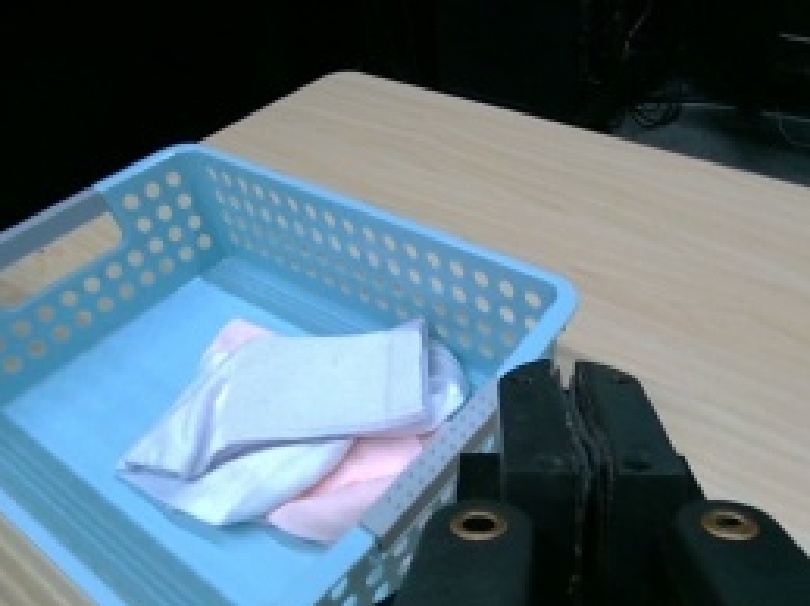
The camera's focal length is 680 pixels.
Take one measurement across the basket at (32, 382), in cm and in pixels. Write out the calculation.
True size: about 21.3 cm
Edges: (34, 542), (359, 204)
Size in the image = sqrt((359 - 34)^2 + (542 - 204)^2) = 469 px
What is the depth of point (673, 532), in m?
0.071
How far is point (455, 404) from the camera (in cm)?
35.1
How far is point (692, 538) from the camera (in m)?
0.068
